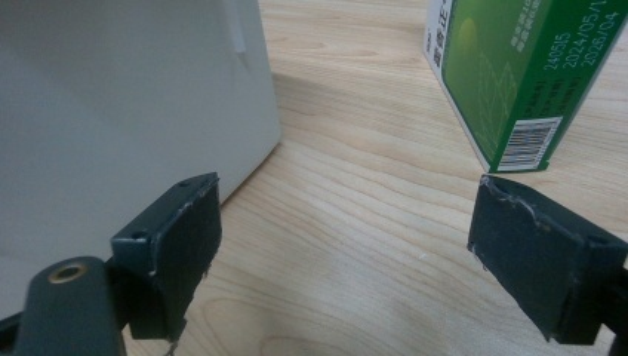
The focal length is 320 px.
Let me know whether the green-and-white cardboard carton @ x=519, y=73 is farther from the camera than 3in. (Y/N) Y.
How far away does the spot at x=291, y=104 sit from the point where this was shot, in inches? 8.8in.
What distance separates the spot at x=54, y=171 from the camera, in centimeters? 9.0cm.
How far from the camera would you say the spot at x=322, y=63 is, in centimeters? 26.3cm.
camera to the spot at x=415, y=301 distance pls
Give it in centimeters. 12.2cm.
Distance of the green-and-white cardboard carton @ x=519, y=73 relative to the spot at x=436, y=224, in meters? 0.070m.
